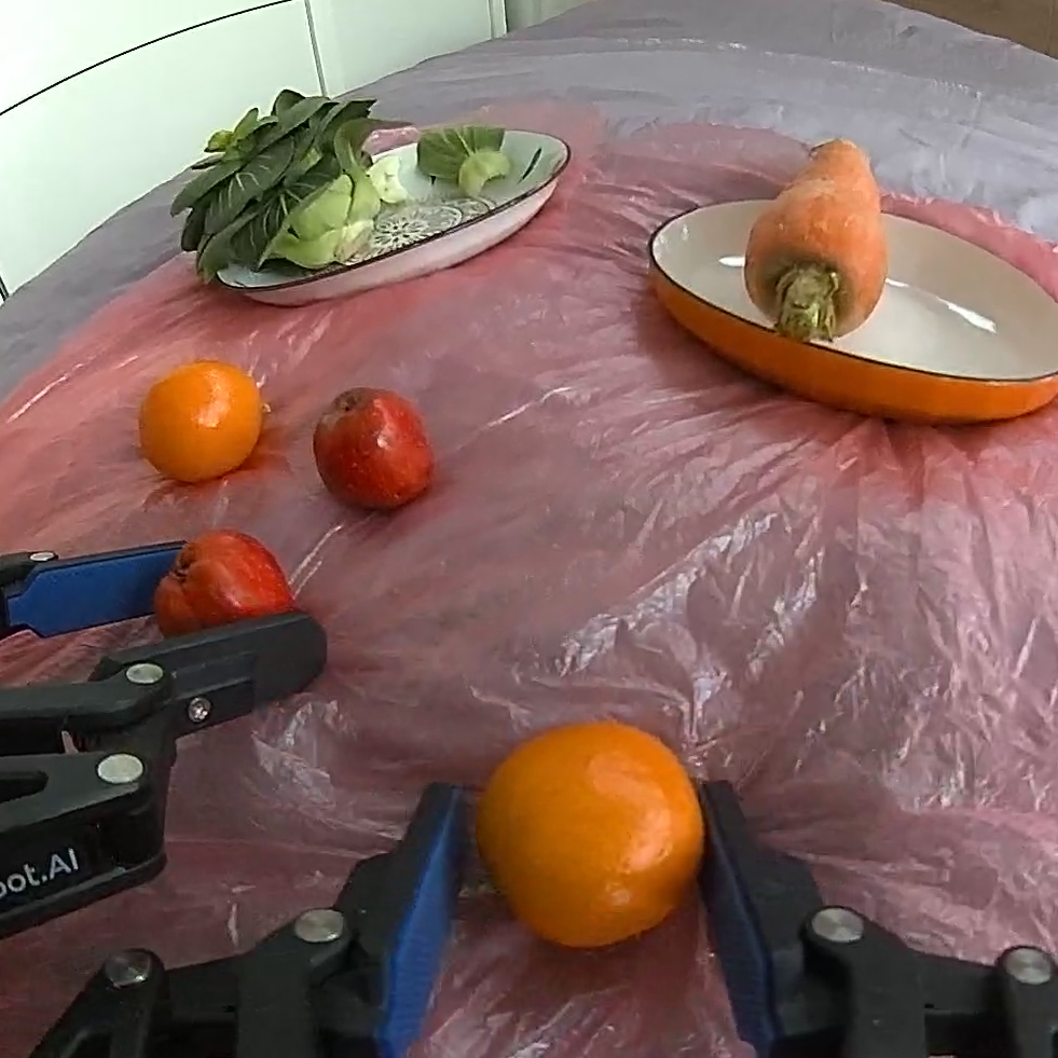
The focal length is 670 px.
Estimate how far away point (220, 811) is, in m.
0.12
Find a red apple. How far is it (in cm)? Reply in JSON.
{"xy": [371, 441], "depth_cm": 15.2}
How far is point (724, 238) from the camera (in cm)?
23.5
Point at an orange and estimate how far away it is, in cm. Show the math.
Position in the image: (587, 821)
Edge pixels: (491, 877), (694, 787)
Span in pixels = √((694 − 491)² + (877 − 787)²) = 222 px
Real span ≈ 3.4 cm
Depth = focal length × real span ÷ span in pixels = 670 × 3.4 ÷ 222 = 10.3 cm
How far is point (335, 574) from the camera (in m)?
0.15
